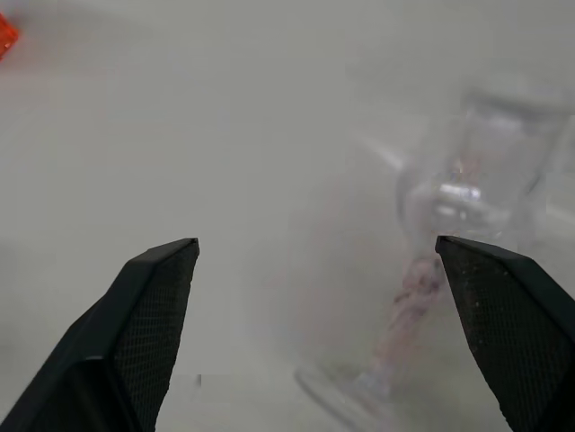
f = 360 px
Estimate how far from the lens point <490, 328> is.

Approximately 7.8 centimetres

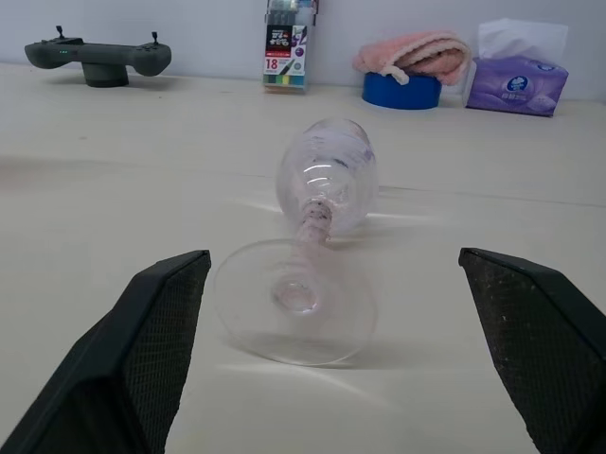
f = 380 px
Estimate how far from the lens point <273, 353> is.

Approximately 16.9 centimetres

